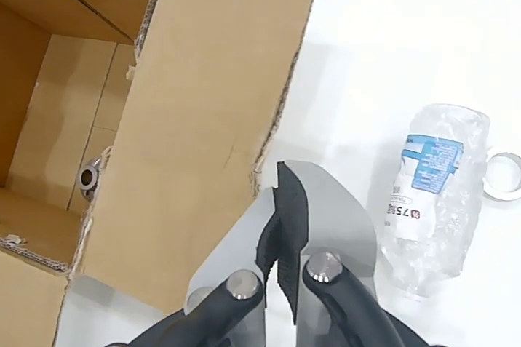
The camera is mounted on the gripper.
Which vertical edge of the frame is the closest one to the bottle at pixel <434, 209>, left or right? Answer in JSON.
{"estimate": "right"}
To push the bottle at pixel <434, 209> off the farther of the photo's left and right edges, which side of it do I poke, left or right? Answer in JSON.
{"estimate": "right"}
